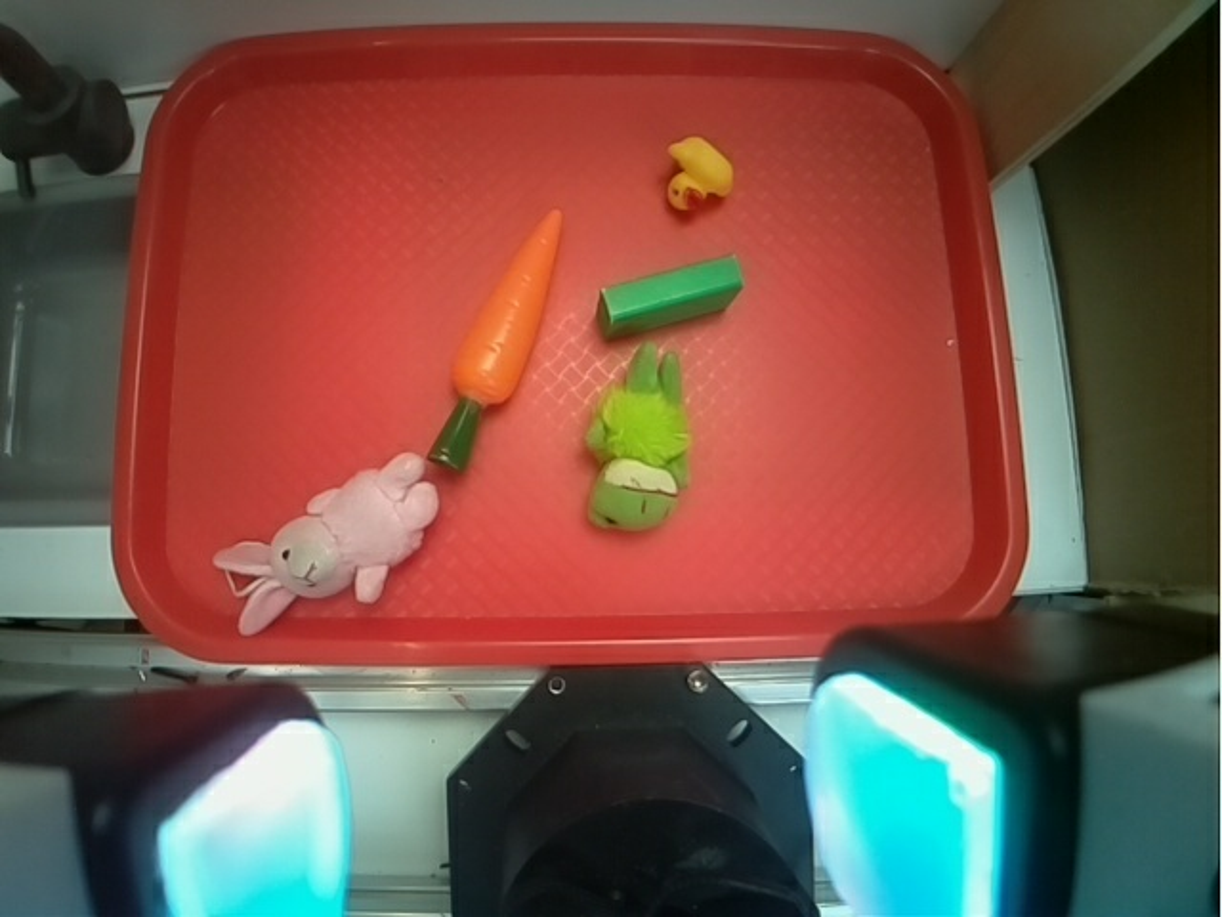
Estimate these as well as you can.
### Consider two statements: the pink plush bunny is to the right of the green plush toy, and the pink plush bunny is to the left of the green plush toy. Which statement holds, the second claim or the first claim?
The second claim

### If the photo were cut vertically halfway between the pink plush bunny and the green block at pixel (669, 295), would the pink plush bunny be on the left or right piece?
Left

### Starting above the carrot, does the gripper need to move right in the image to reach the yellow duck?
Yes

